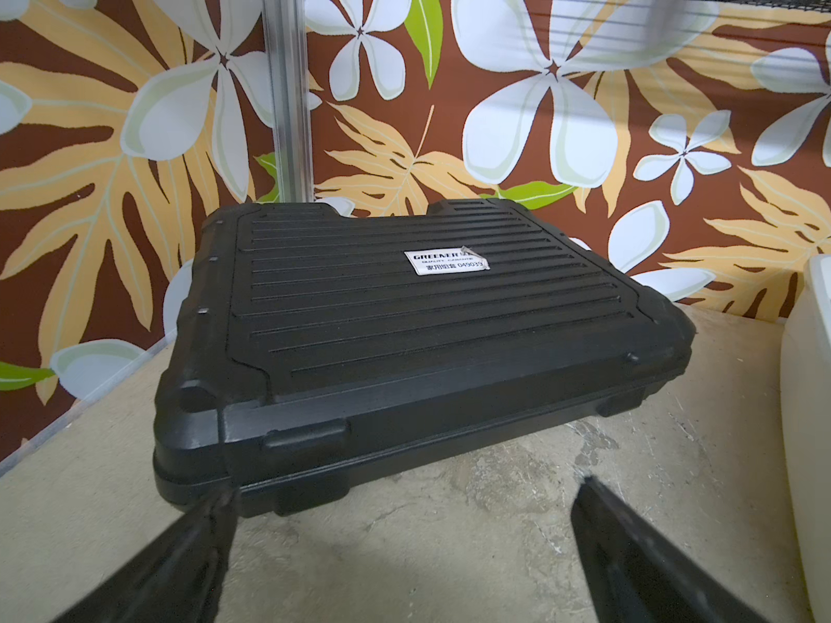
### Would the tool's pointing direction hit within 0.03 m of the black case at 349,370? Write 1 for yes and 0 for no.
0

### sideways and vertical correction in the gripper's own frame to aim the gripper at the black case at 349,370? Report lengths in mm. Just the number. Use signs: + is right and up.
-34, -26

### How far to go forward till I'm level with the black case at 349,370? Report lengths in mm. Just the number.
90

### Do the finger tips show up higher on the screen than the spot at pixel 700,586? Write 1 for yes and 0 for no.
1

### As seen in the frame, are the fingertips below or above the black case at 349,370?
below

